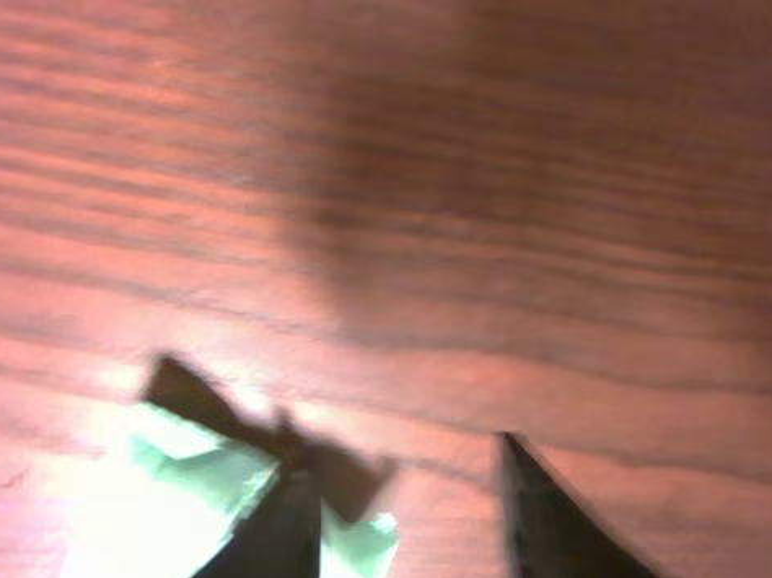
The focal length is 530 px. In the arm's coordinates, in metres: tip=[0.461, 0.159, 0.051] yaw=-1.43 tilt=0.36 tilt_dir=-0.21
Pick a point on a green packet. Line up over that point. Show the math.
Green packet: at (188, 481)
Going straight down, the gripper lands at: (369, 393)
Error right in the image ≈ -0.051 m
Error up in the image ≈ -0.024 m
Image right, in the arm's axes = (cos(yaw), sin(yaw)) = (cos(-1.43), sin(-1.43)) = (0.140, -0.990)
Image up, in the arm's axes = (-sin(yaw), cos(yaw)) = (0.990, 0.140)
Move = error right × image right + error up × image up = -0.051 × (0.140, -0.990) + (-0.024) × (0.990, 0.140) = (-0.031, 0.047) m
New position = tip + move = (0.461, 0.159) + (-0.031, 0.047) = (0.430, 0.206) m
Distance to move = √((-0.031)² + 0.047²) = 0.056 m
Lined up before the move (within 0.02 m)? 0.056 ≥ 0.02, so no
